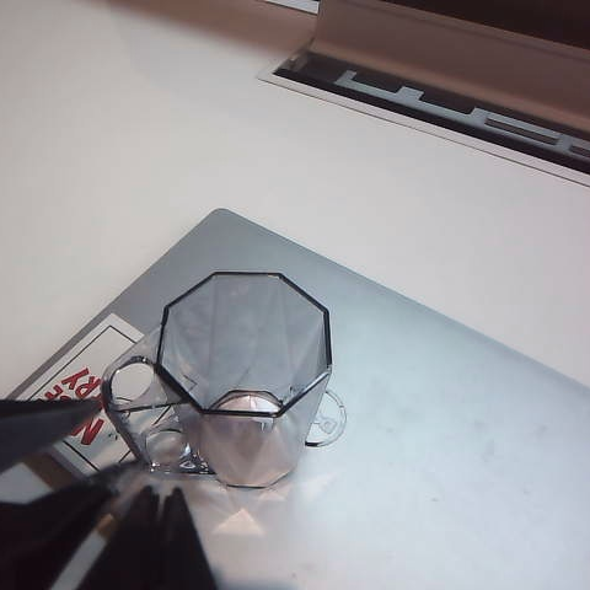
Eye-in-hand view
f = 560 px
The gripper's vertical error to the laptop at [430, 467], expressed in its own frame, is 163 mm down.
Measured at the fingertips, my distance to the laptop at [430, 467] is 258 mm.
